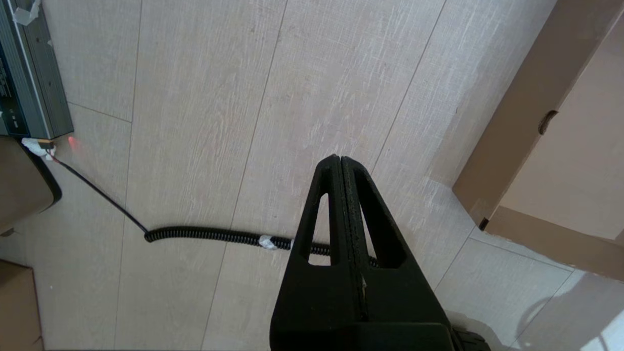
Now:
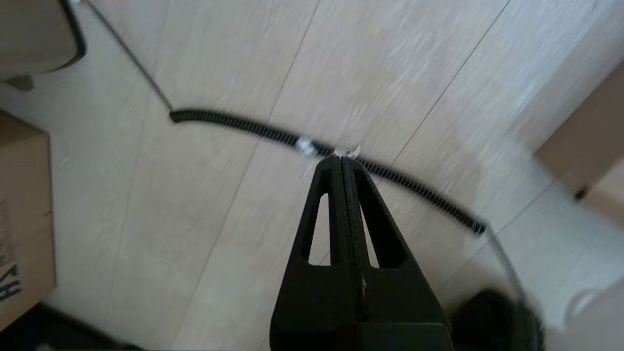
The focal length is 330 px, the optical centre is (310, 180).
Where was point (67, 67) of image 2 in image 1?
[44, 211]
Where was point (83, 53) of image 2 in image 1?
[59, 198]
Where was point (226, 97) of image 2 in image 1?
[192, 213]
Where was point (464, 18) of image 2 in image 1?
[367, 130]
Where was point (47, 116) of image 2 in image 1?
[30, 253]
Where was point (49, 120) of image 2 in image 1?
[32, 256]
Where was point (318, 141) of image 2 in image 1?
[276, 236]
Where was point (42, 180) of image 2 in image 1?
[30, 311]
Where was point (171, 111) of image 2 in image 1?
[146, 232]
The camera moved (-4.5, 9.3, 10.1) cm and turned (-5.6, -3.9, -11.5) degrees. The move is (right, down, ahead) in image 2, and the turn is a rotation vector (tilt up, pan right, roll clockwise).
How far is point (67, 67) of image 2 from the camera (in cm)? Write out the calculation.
Same point in image 1: (44, 211)
Lens distortion: small
Without the rotation = (44, 211) rotated by (5.6, 3.9, 11.5) degrees = (81, 129)
Shift in y = 129 - 67 = 62 px
Pixels from centre = 129 - 180 = -51 px
Depth = (focal length · move down - pixels from centre · move ahead) / shift = (330 · 9.3 - (-51) · 10.1) / 62 = (3069 - (-515.1)) / 62 = 3584.1 / 62 = 57.8 cm
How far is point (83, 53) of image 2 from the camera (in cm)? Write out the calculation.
Same point in image 1: (59, 198)
Lens distortion: small
Without the rotation = (59, 198) rotated by (5.6, 3.9, 11.5) degrees = (96, 120)
Shift in y = 120 - 53 = 67 px
Pixels from centre = 120 - 180 = -60 px
Depth = (focal length · move down - pixels from centre · move ahead) / shift = (330 · 9.3 - (-60) · 10.1) / 67 = (3069 - (-606)) / 67 = 3675 / 67 = 54.9 cm
